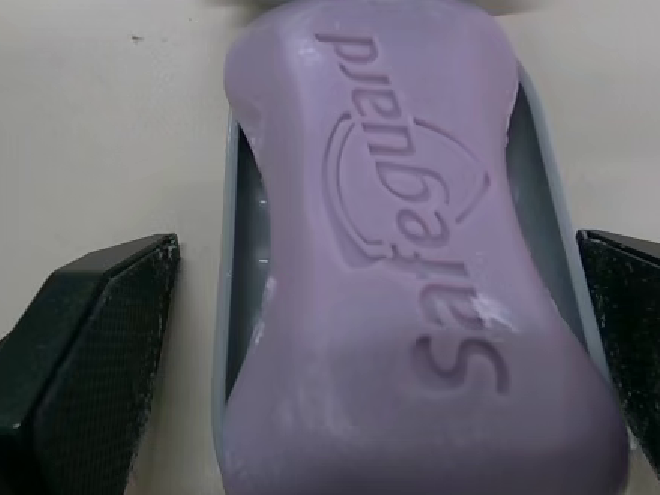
(1) Looking at this photo, what's the depth of point column 180, row 126?
A: 123 millimeters
B: 492 millimeters
C: 246 millimeters
D: 983 millimeters
Solution: A: 123 millimeters
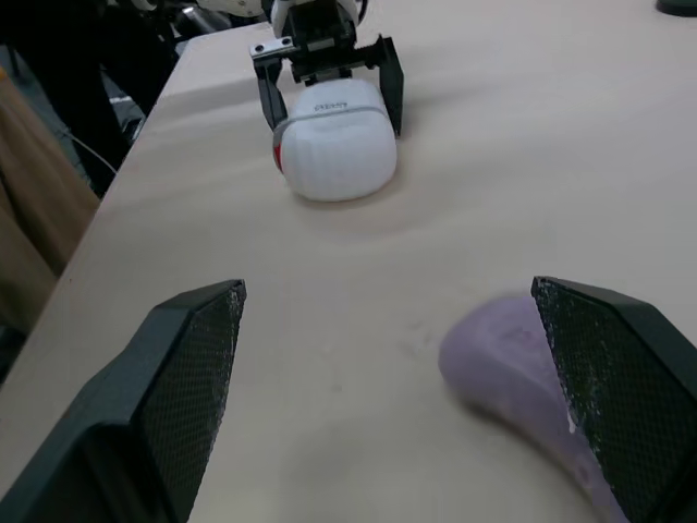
(2) Looking at this photo, what's the depth of point column 669, row 428?
A: 60 millimeters
B: 40 millimeters
C: 26 millimeters
D: 92 millimeters
Solution: A: 60 millimeters
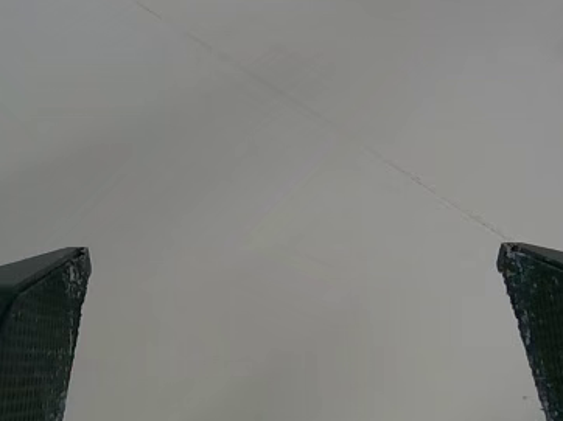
(3) Looking at this photo, what's the depth of point column 560, row 340?
A: 695 millimeters
B: 347 millimeters
C: 173 millimeters
D: 86 millimeters
Solution: D: 86 millimeters
